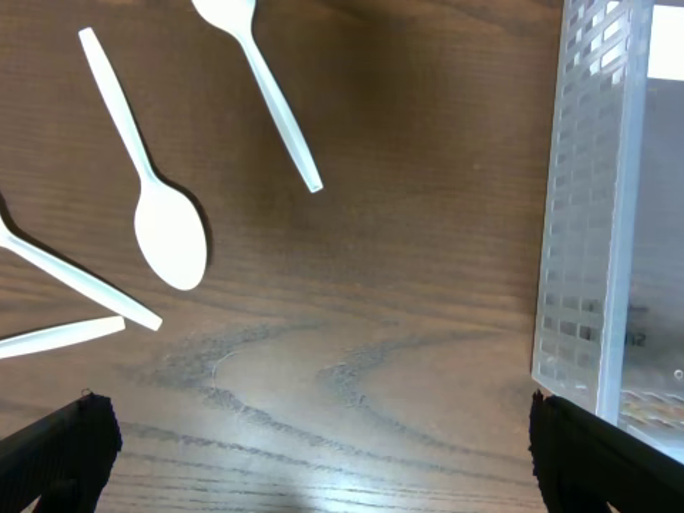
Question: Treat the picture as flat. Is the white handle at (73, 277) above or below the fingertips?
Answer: The white handle at (73, 277) appears above the fingertips in the picture.

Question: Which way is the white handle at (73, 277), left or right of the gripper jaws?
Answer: Should be left.

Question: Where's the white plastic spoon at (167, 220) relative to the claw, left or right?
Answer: The answer is left.

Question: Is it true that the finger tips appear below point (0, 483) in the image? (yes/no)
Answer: No.

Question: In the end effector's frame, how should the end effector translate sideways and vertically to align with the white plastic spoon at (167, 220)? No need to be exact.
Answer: It's 9 centimetres to the left and 3 centimetres down.

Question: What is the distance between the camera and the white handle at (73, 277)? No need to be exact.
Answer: I'd say 27 centimetres.

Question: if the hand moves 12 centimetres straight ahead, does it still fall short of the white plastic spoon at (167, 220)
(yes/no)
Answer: yes

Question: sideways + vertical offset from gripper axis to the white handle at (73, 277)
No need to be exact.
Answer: To center the white handle at (73, 277) on the tool axis, the gripper moves 15 centimetres to the left and 6 centimetres down.

